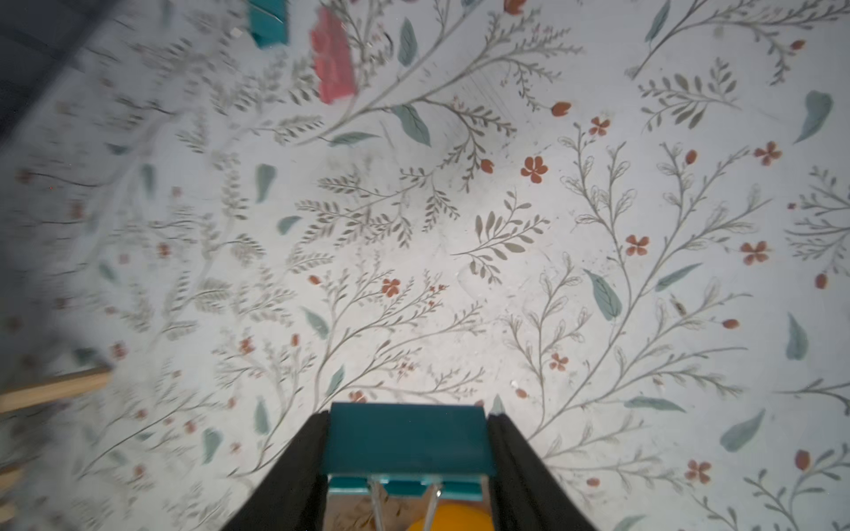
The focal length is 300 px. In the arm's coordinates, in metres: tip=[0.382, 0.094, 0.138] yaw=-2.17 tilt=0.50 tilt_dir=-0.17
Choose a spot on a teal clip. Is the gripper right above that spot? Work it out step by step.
Teal clip: pixel (407, 444)
Where the gripper would land: (414, 430)
Offset right in the picture ≈ -0.001 m
Offset up in the picture ≈ 0.001 m
Picture right, in the arm's axes = (cos(yaw), sin(yaw)) = (cos(-2.17), sin(-2.17)) = (-0.564, -0.826)
Picture up, in the arm's axes = (-sin(yaw), cos(yaw)) = (0.826, -0.564)
Move = offset right × picture right + offset up × picture up = -0.001 × (-0.564, -0.826) + 0.001 × (0.826, -0.564) = (0.001, 0.000) m
Target = tip + move = (0.382, 0.094) + (0.001, 0.000) = (0.383, 0.094) m
Length of the move = √(0.001² + 0.000²) = 0.001 m
Lined up (within 0.02 m)? 0.001 < 0.02, so yes
